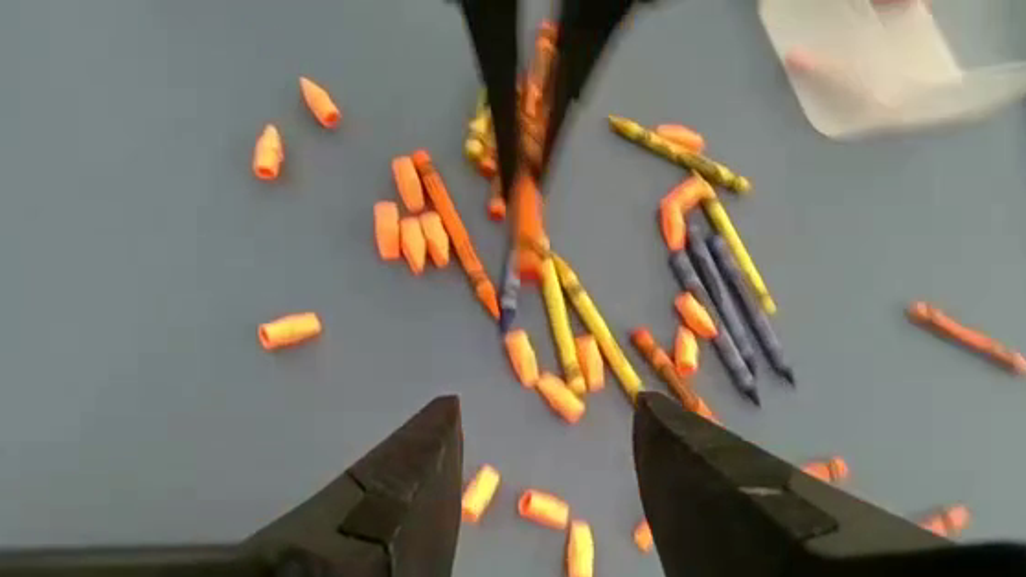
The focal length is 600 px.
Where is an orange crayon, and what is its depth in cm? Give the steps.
Pixel: (431, 181)
Edge pixels: (417, 151), (497, 316)
Size in the image = sqrt((497 - 417)**2 + (316 - 151)**2) = 183 px
Actual size ~ 9.2 cm
Depth = focal length * actual size / size in the image = 600 * 9.2 / 183 = 30.2 cm
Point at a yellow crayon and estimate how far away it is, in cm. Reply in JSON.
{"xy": [620, 364], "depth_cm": 29.5}
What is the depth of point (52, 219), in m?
0.25
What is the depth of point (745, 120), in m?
0.37
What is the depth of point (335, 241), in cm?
27.9
